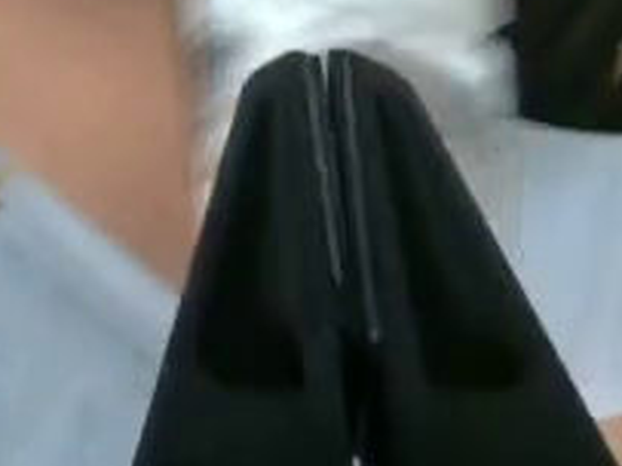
[request] What distance separates the spot at pixel (176, 133) from the camera in m?
[reply] about 0.504 meters
[request] What distance is the spot at pixel (75, 173) from the camera at in m?
[reply] about 0.509 meters
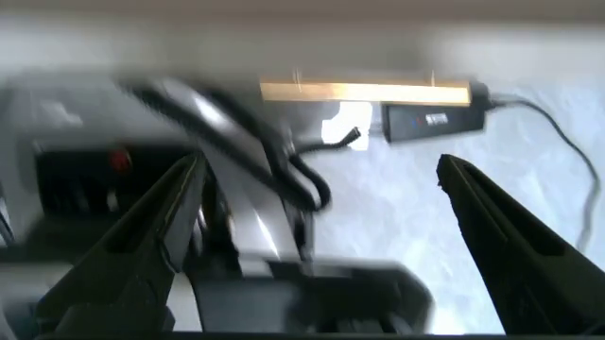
[request] What distance separates the spot at pixel (227, 112) from the camera in m?
[reply] about 0.436 meters
[request] What distance is the spot at pixel (449, 147) from the camera at in m?
[reply] about 0.681 meters
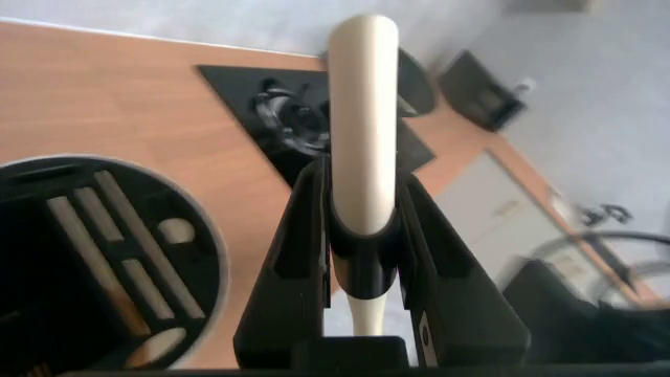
[request] What distance separates the black cooktop @ (246, 89) from the camera in m?
[reply] about 0.678 meters
[request] What distance is the spot at pixel (241, 69) from the camera at in m?
[reply] about 0.702 meters
